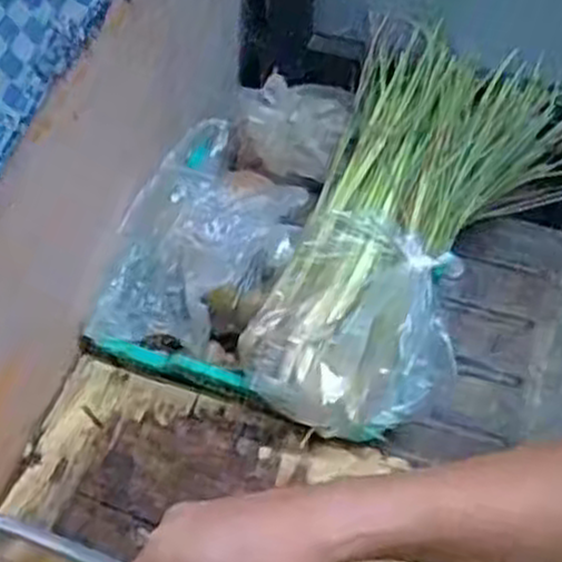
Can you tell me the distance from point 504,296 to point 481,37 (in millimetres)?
304

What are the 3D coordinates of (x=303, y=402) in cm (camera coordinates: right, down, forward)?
(1.8, 10.2, 73.6)

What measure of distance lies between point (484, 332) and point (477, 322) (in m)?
0.014

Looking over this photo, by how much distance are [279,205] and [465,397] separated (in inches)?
11.13

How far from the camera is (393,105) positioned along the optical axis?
3.095ft

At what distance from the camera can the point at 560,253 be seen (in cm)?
109.1

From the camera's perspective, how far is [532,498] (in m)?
0.468

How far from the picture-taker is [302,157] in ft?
3.016

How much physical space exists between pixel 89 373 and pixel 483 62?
0.571m

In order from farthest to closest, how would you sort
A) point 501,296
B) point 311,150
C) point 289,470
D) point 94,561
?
point 501,296 > point 311,150 > point 289,470 > point 94,561

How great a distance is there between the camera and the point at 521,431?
91.7 centimetres

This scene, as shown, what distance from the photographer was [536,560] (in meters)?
0.477

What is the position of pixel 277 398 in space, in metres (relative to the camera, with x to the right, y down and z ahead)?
(-0.003, 0.100, 0.738)

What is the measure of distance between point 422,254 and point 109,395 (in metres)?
0.334

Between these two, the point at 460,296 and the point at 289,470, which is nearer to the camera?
the point at 289,470

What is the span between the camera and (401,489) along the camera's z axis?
0.468 metres

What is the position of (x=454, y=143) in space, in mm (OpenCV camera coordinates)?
(184, -147, 929)

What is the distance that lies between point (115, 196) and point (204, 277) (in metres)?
0.136

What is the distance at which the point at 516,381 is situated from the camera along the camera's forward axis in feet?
3.130

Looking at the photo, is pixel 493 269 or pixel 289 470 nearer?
pixel 289 470

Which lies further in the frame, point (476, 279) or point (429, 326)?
point (476, 279)

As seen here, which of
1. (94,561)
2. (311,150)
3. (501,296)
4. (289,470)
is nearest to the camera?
(94,561)

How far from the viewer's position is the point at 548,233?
43.16 inches
